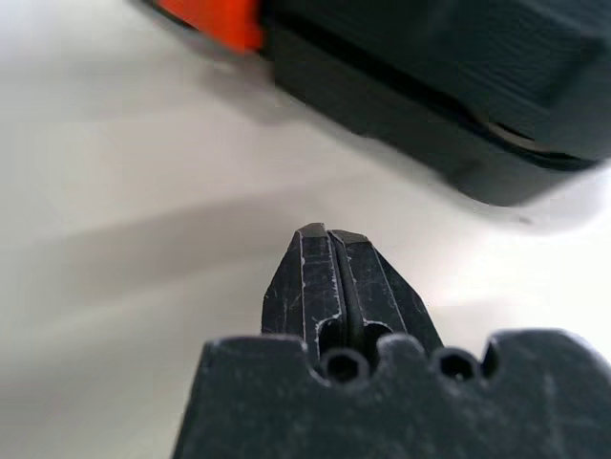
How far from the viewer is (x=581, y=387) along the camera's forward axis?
0.046m

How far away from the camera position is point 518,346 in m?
0.052

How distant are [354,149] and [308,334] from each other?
0.111 meters

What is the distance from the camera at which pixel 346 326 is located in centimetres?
6.4

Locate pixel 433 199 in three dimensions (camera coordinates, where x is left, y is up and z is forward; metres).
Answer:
(-0.053, 0.011, 0.150)

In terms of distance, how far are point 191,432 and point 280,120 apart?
13.5 cm

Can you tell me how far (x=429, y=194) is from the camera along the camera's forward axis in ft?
0.495

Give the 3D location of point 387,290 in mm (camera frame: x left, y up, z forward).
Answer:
(-16, -11, 69)

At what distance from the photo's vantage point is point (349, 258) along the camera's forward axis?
0.075 metres

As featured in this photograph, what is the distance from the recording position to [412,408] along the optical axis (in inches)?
1.77

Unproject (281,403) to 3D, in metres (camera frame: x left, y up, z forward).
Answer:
(0.002, -0.021, 0.045)

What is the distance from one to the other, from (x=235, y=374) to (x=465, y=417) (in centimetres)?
2.8

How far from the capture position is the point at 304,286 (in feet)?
0.224

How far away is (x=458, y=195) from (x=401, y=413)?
12.6 centimetres

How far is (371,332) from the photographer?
0.062m

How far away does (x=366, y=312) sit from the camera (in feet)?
0.207
